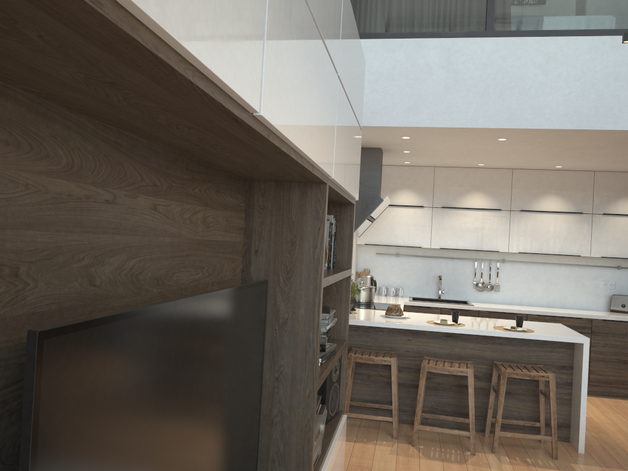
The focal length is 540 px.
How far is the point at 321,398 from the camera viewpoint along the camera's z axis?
8.79 feet

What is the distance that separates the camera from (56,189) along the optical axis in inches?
38.7

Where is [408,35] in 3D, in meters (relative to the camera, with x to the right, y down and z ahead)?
(0.75, -1.59, 4.33)

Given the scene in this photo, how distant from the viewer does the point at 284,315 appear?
2.05 meters

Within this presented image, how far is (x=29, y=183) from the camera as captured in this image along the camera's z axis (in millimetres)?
915

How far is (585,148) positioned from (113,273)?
4650 mm

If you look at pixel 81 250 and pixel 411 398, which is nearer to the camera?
pixel 81 250

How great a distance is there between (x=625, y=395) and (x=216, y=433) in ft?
18.3

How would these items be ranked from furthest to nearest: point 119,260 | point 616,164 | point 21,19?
1. point 616,164
2. point 119,260
3. point 21,19

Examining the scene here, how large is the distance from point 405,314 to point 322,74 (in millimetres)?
3315

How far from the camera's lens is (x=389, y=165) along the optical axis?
6.38m

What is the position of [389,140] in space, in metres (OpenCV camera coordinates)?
(0.67, -0.85, 4.87)

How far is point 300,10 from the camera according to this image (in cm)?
137

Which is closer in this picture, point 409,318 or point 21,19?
point 21,19

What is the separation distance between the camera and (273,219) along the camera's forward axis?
207cm

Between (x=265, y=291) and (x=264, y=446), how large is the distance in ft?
2.01

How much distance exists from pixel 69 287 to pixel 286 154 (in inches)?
24.4

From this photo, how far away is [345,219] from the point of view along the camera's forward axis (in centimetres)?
303

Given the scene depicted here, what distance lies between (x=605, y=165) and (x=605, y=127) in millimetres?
1753

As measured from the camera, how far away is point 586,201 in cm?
599

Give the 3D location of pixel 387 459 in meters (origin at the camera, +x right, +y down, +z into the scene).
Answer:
(0.50, 1.53, 3.71)

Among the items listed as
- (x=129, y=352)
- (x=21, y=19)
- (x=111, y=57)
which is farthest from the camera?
(x=129, y=352)

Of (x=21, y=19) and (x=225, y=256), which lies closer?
(x=21, y=19)
